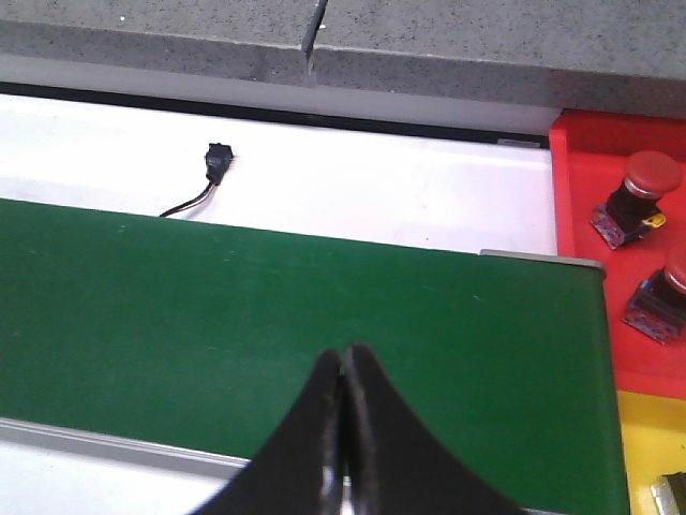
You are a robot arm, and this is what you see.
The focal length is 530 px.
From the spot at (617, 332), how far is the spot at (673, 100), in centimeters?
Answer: Roughly 18.6 cm
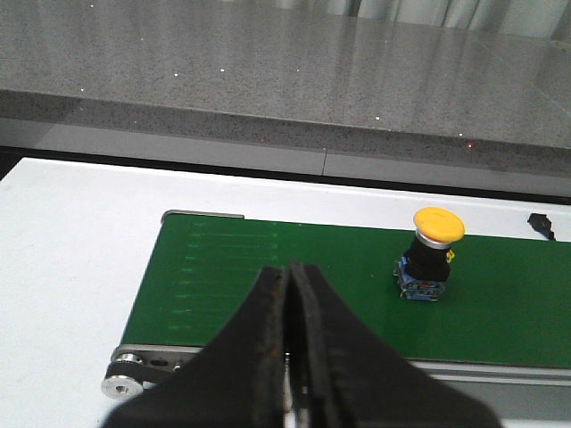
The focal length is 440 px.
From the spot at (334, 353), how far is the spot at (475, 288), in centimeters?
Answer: Roughly 35.4 cm
